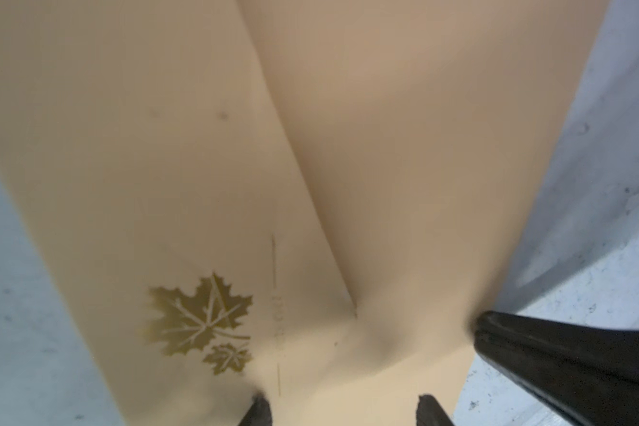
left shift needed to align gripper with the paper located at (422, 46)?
no
